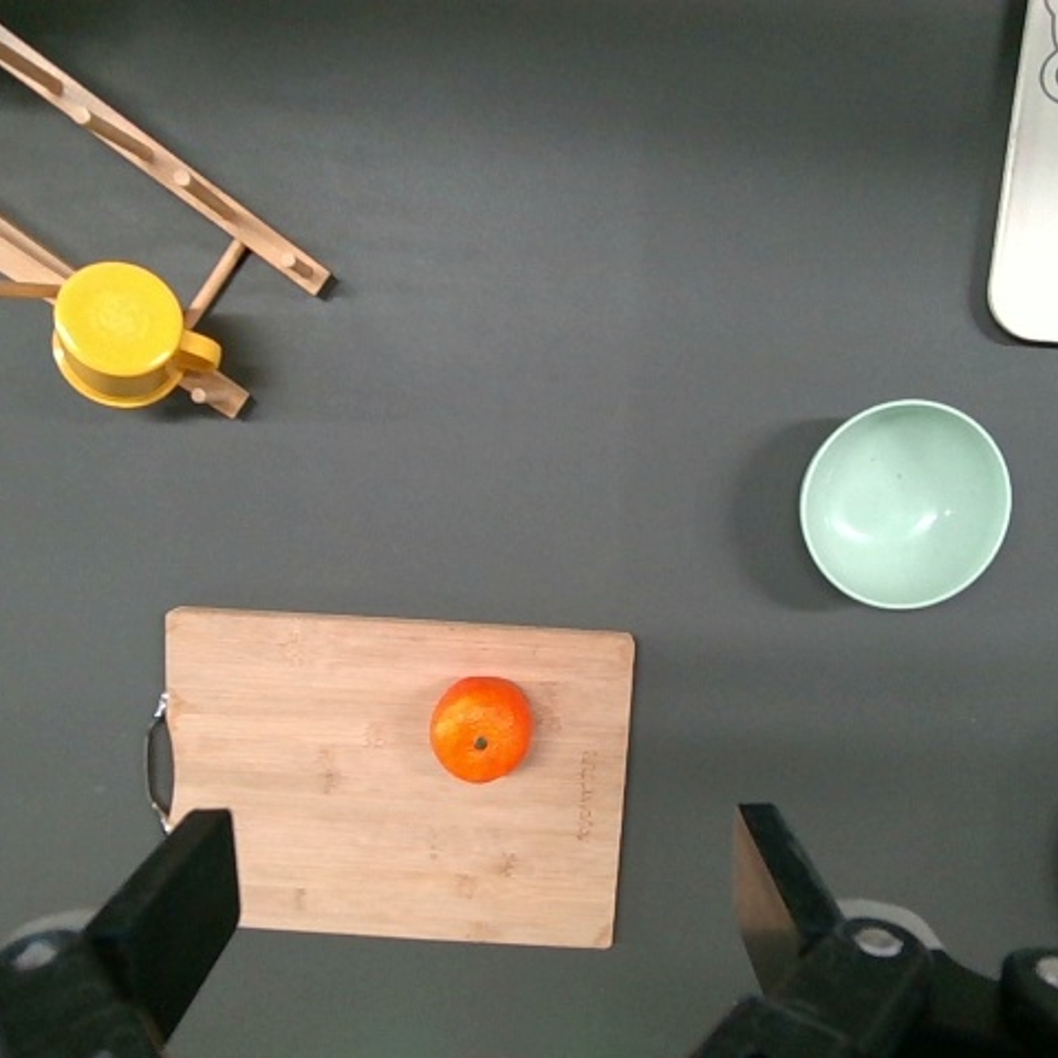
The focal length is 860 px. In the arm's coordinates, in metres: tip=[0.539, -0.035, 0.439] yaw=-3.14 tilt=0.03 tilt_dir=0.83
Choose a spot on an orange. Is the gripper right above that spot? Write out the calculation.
Orange: pixel (481, 730)
Going straight down, the gripper lands at: (542, 556)
Error right in the picture ~ -0.039 m
Error up in the picture ~ -0.105 m
Picture right, in the arm's axes = (cos(yaw), sin(yaw)) = (cos(-3.14), sin(-3.14)) = (-1.000, -0.002)
Picture up, in the arm's axes = (-sin(yaw), cos(yaw)) = (0.002, -1.000)
Move = error right * picture right + error up * picture up = -0.039 * (-1.000, -0.002) + (-0.105) * (0.002, -1.000) = (0.039, 0.105) m
Goal = tip + move = (0.539, -0.035) + (0.039, 0.105) = (0.578, 0.070) m
Length of the move = sqrt(0.039**2 + 0.105**2) = 0.112 m
Lined up (within 0.02 m)? 0.112 >= 0.02, so no
